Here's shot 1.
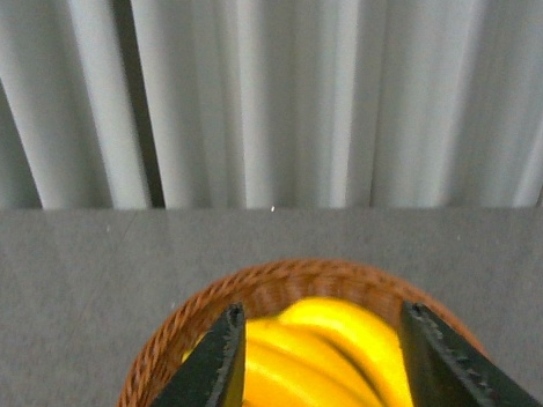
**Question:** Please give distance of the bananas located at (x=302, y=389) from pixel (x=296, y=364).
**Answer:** 2cm

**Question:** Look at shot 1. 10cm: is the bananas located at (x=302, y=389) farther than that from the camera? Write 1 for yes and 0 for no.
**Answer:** 1

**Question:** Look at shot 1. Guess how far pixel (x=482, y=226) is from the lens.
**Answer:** 59cm

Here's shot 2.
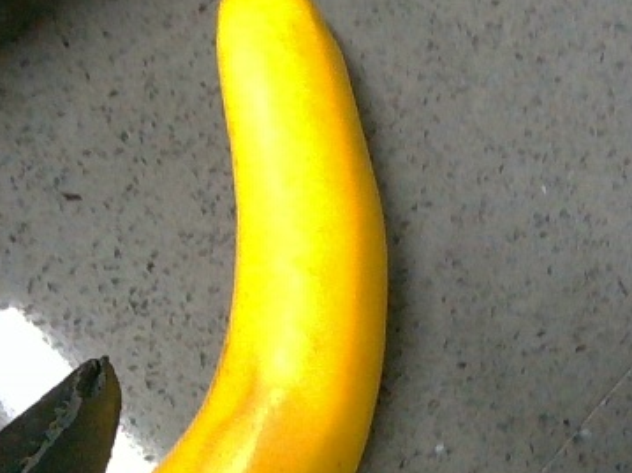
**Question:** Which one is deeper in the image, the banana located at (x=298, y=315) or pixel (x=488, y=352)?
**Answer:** Pixel (x=488, y=352)

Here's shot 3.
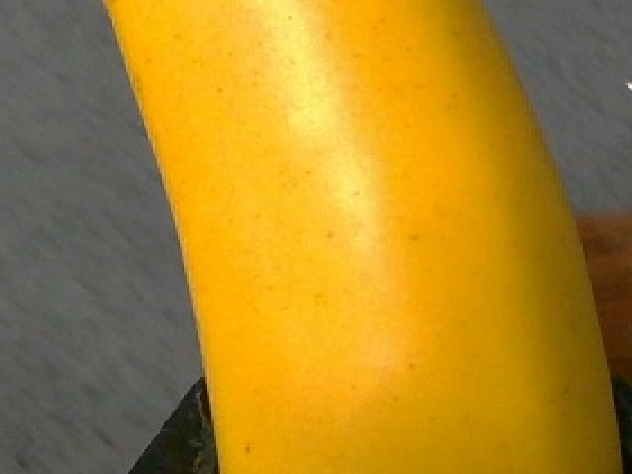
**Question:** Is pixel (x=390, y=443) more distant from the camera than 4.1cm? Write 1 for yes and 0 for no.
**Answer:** 1

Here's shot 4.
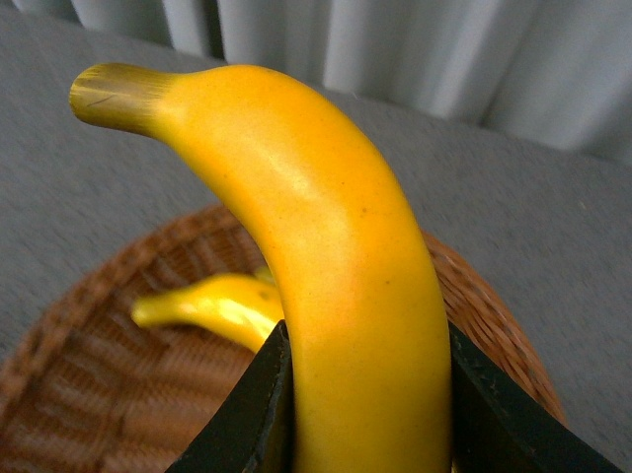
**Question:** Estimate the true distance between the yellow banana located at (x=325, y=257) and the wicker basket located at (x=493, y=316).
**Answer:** 17cm

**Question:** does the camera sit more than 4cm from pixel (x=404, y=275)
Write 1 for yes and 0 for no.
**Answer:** 1

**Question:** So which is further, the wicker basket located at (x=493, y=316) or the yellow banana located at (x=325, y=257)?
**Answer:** The wicker basket

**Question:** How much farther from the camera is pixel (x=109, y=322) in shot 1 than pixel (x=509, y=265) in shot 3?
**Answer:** 37cm

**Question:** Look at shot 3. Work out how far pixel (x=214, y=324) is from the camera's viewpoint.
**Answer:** 8cm

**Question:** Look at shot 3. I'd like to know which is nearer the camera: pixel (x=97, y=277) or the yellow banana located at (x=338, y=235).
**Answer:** The yellow banana located at (x=338, y=235)

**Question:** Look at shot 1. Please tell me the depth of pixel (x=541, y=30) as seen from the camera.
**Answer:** 52cm

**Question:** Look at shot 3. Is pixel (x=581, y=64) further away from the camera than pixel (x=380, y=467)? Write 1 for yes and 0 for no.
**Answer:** 1

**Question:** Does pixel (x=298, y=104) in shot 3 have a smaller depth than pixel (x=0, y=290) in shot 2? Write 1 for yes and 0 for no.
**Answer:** 1

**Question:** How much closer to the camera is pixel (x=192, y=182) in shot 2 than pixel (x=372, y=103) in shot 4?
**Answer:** 21cm

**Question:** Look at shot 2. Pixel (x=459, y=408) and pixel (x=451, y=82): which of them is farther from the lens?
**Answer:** Pixel (x=451, y=82)

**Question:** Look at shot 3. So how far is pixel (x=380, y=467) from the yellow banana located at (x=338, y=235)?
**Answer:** 2cm

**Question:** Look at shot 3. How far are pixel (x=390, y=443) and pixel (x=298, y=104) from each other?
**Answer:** 3cm

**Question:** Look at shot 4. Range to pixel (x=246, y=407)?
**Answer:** 7cm

